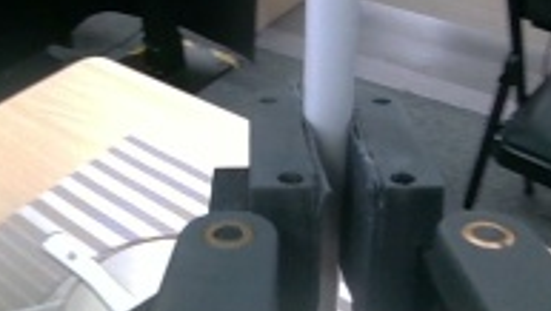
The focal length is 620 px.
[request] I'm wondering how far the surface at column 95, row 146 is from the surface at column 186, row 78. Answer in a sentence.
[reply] The distance of the surface at column 186, row 78 from the surface at column 95, row 146 is about 1.302 m.
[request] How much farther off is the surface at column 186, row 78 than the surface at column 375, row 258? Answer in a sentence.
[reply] Seen from the camera, the surface at column 186, row 78 lies further off than the surface at column 375, row 258 by about 1.809 m.
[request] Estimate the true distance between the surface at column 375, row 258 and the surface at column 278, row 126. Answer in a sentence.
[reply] The actual distance between the surface at column 375, row 258 and the surface at column 278, row 126 is close to 0.025 m.
